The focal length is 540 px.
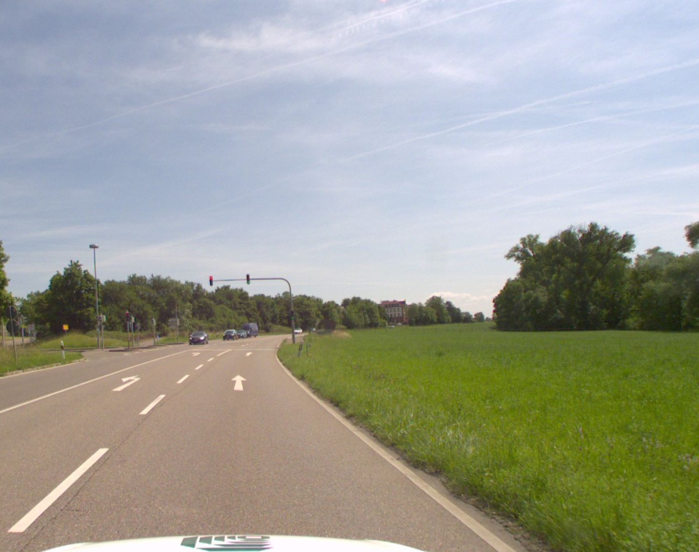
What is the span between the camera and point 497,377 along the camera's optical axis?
48.4ft

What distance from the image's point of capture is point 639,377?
13632 mm

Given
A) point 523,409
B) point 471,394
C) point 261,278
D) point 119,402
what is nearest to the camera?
point 523,409

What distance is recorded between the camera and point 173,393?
41.6ft

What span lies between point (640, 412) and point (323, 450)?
523 centimetres

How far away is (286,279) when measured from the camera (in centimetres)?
4846

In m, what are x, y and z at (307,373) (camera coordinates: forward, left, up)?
(17.14, 1.44, -3.03)

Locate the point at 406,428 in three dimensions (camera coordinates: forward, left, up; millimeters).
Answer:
(7581, -687, -2040)

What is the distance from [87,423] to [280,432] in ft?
10.8

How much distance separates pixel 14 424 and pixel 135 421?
200 cm

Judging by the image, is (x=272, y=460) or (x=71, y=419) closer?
(x=272, y=460)

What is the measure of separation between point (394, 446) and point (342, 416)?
2.62 meters

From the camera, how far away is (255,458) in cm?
630

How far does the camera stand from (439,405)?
29.4 ft

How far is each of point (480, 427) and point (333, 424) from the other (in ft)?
7.72

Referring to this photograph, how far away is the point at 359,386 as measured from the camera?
13.1 m

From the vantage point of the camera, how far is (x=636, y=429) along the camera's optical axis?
7.85 m

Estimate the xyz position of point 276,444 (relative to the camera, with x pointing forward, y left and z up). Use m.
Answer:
(7.11, 1.01, -2.23)

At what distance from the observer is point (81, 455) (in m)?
6.02

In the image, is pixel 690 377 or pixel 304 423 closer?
pixel 304 423

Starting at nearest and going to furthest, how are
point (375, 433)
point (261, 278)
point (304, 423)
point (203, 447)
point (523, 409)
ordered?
1. point (203, 447)
2. point (375, 433)
3. point (304, 423)
4. point (523, 409)
5. point (261, 278)

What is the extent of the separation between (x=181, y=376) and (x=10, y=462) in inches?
482
